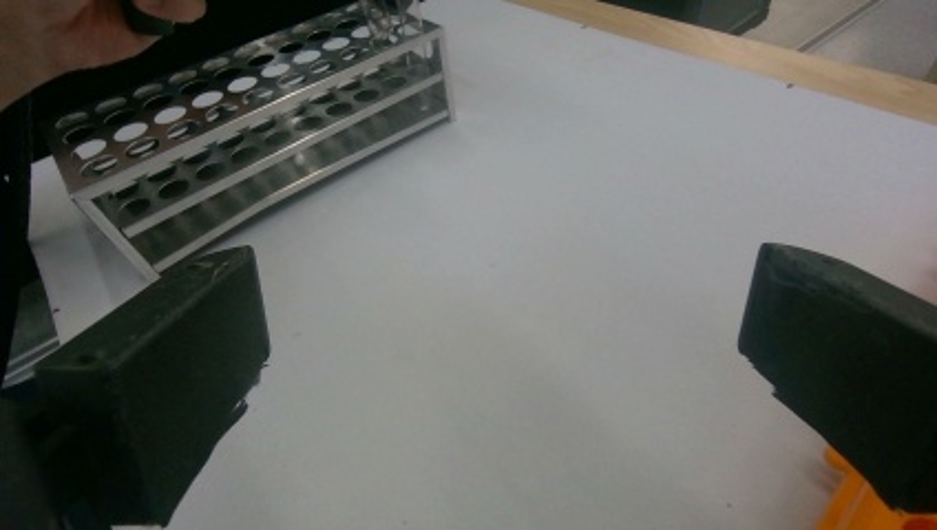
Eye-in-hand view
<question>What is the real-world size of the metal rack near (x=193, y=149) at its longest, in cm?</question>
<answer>24.3 cm.</answer>
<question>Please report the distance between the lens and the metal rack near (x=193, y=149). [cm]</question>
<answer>27.0 cm.</answer>
